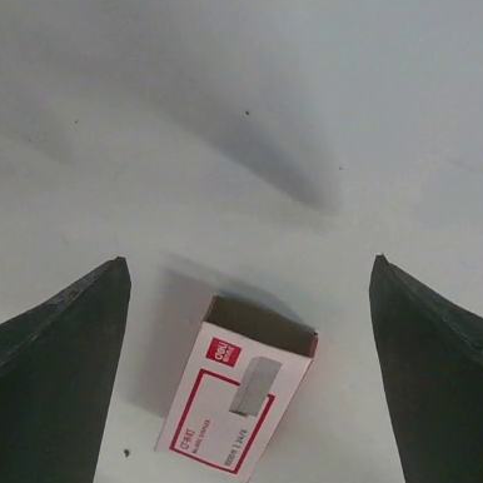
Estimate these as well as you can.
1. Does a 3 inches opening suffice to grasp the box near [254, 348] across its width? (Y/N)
Y
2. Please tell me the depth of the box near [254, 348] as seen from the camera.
0.173 meters
